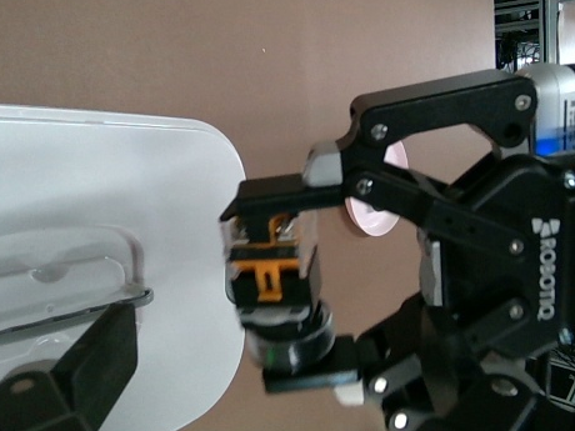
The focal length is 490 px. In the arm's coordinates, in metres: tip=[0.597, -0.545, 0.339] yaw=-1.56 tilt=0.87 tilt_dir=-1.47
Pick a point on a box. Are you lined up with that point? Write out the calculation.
Box: at (55, 176)
Where the gripper would land if lowered vertically: (230, 316)
Error right in the image ≈ 0.005 m (measured parallel to the ground, though from here the point appears left of the landing spot)
Error up in the image ≈ 0.045 m
Image right, in the arm's axes = (cos(yaw), sin(yaw)) = (cos(-1.56), sin(-1.56)) = (0.011, -1.000)
Image up, in the arm's axes = (-sin(yaw), cos(yaw)) = (1.000, 0.011)
Move = error right × image right + error up × image up = 0.005 × (0.011, -1.000) + 0.045 × (1.000, 0.011) = (0.045, -0.005) m
New position = tip + move = (0.597, -0.545) + (0.045, -0.005) = (0.642, -0.550) m
Distance to move = √(0.045² + (-0.005)²) = 0.045 m
Lined up (within 0.02 m)? 0.045 ≥ 0.02, so no
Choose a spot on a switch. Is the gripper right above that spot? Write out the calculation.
Switch: at (273, 285)
Where the gripper would land if lowered vertically: (230, 316)
Error right in the image ≈ 0.009 m
Error up in the image ≈ 0.012 m
Image right, in the arm's axes = (cos(yaw), sin(yaw)) = (cos(-1.56), sin(-1.56)) = (0.011, -1.000)
Image up, in the arm's axes = (-sin(yaw), cos(yaw)) = (1.000, 0.011)
Move = error right × image right + error up × image up = 0.009 × (0.011, -1.000) + 0.012 × (1.000, 0.011) = (0.012, -0.009) m
New position = tip + move = (0.597, -0.545) + (0.012, -0.009) = (0.609, -0.554) m
Distance to move = √(0.012² + (-0.009)²) = 0.015 m
Lined up (within 0.02 m)? 0.015 < 0.02, so yes
